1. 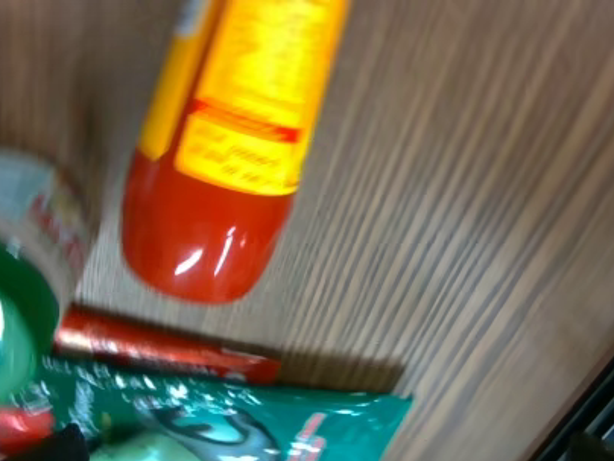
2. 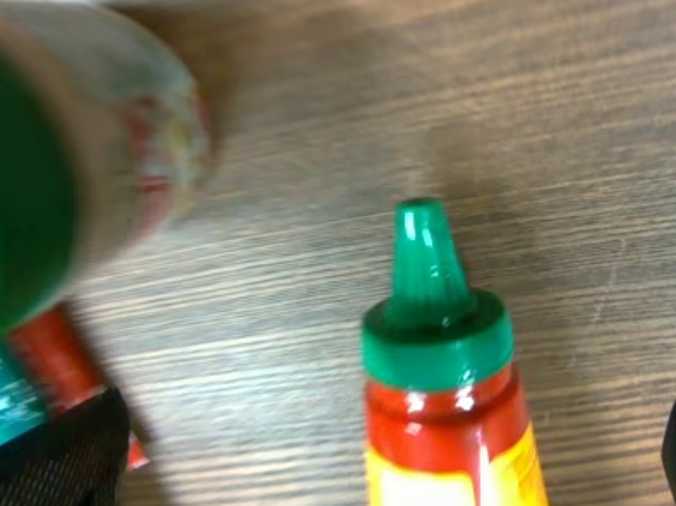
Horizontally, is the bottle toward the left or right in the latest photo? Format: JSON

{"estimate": "right"}

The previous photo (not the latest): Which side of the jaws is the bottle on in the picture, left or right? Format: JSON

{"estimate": "left"}

